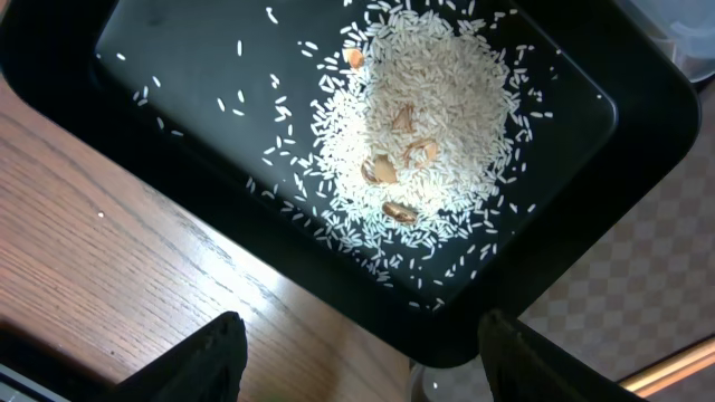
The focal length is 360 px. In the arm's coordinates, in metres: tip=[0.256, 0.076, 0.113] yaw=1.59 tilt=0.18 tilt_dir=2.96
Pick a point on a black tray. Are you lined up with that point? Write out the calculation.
Black tray: pixel (617, 139)
Going straight down, the gripper lands at: (351, 202)
Gap right in the picture ≈ 0.148 m
Gap up in the picture ≈ 0.039 m
Picture right, in the arm's axes = (cos(yaw), sin(yaw)) = (cos(1.59), sin(1.59)) = (-0.019, 1.000)
Picture up, in the arm's axes = (-sin(yaw), cos(yaw)) = (-1.000, -0.019)
Move = gap right * picture right + gap up * picture up = 0.148 * (-0.019, 1.000) + 0.039 * (-1.000, -0.019) = (-0.042, 0.147) m
New position = tip + move = (0.256, 0.076) + (-0.042, 0.147) = (0.214, 0.223) m
Distance to move = sqrt((-0.042)^2 + 0.147^2) = 0.153 m
Lined up (within 0.02 m)? 0.153 >= 0.02, so no
